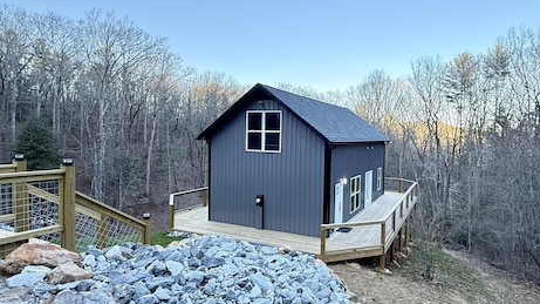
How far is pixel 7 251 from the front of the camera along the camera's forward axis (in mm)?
4189

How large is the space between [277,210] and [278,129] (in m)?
2.05

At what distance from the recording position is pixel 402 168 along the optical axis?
2035 centimetres

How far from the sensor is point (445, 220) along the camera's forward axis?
53.3ft

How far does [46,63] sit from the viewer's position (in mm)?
21482

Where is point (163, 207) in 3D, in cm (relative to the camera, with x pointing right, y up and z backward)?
(-640, -337, -2214)

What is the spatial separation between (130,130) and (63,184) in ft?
70.5

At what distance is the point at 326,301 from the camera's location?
397cm

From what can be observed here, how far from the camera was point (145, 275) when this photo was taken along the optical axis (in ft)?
11.6

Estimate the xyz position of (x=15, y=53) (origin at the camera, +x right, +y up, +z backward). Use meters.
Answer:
(-14.14, 5.53, -21.34)

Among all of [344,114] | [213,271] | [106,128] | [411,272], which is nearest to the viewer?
[213,271]

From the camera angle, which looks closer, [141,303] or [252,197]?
[141,303]

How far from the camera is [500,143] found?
50.1ft

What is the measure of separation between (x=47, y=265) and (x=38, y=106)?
22316 millimetres

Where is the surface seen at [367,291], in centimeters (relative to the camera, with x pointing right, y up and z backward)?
(167, -237, -575)

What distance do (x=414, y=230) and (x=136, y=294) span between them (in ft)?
33.1

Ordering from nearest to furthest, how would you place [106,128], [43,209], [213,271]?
[213,271] → [43,209] → [106,128]

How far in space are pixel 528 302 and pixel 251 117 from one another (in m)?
8.92

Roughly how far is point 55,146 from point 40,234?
17.1 metres

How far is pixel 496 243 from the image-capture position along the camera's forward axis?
43.5 feet

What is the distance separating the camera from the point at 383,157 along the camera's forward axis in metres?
13.7

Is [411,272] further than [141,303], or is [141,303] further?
[411,272]
